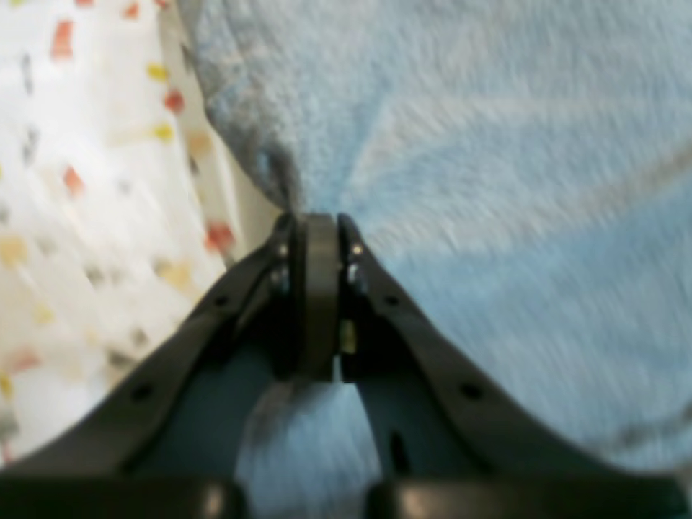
Operator: Now find how far the spot at <435, 37> is from the spot at <218, 321>. Report lengths in centimeters. Roughly is fine. Say it as you would aloud.
Robot: Fifteen centimetres.
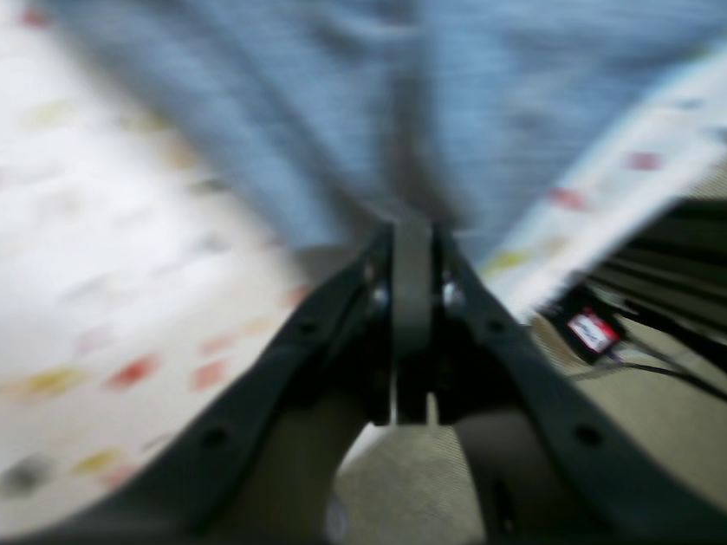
Operator: Now find how far the spot at <710, 213> is from the spot at <155, 450>. Report lengths in centimeters. Roughly is fine. Say it as you would aloud.
Robot: Twenty-nine centimetres.
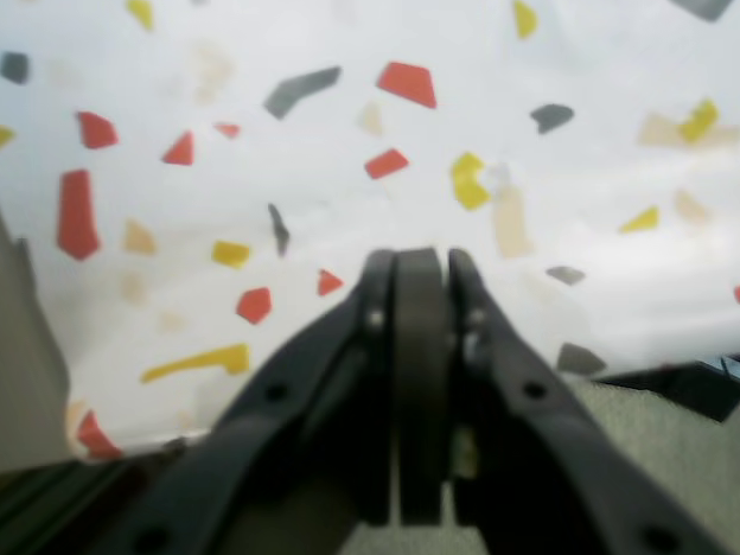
Operator: Now find how far the spot at <536, 189> is from the spot at <442, 355>. Report lengths in centimeters. Roughly is fine. Say it as you would aloud.
Robot: Seven centimetres.
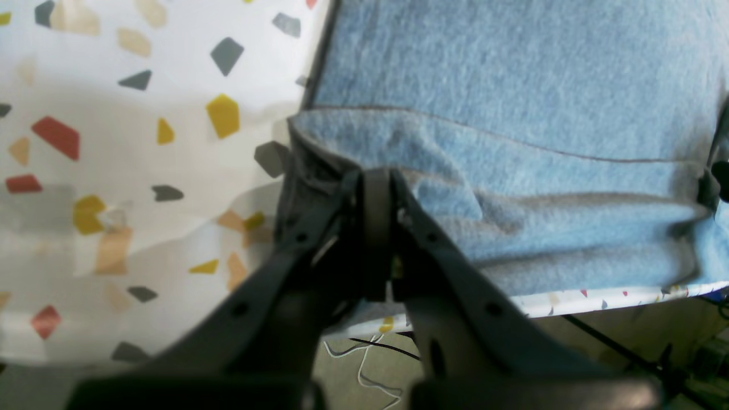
Operator: Now find how far the spot at <342, 188> is from the spot at <142, 188>. Report lengths in centimeters. Roughly is fine. Say it as you would aloud.
Robot: Seven centimetres.
